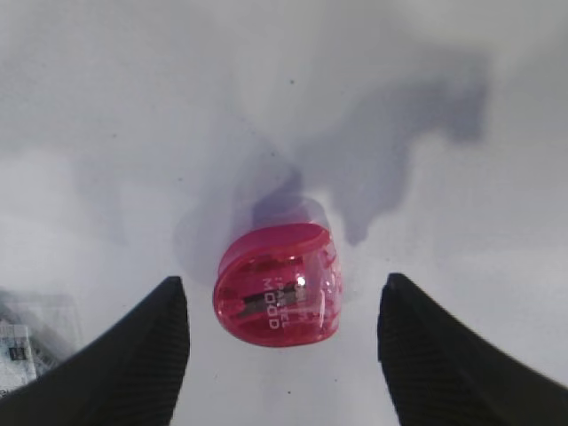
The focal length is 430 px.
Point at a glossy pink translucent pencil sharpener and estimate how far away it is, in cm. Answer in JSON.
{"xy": [277, 287], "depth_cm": 13.4}
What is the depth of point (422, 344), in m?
0.090
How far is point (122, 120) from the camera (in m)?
0.133
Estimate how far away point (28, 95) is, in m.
0.130
